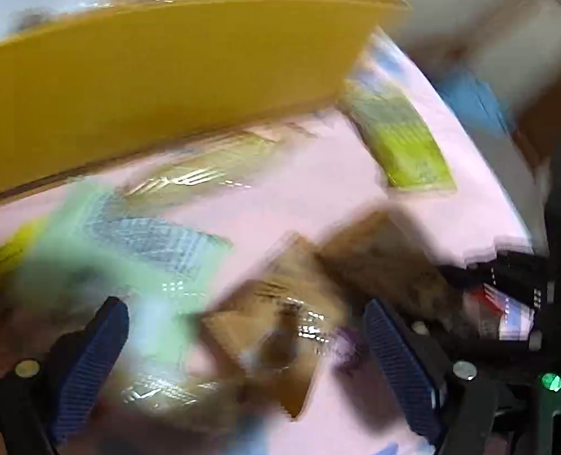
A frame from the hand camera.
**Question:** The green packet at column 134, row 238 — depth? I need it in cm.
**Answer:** Estimated at 17.3 cm.

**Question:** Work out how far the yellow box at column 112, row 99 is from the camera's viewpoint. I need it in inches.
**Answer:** Its depth is about 5.9 in.

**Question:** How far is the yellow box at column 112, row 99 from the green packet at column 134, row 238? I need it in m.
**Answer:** It's about 0.075 m.

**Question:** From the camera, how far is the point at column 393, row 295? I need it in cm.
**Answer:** I'd say 19.0 cm.

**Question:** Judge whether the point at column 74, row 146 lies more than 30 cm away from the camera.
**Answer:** No

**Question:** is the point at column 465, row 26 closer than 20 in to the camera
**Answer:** No

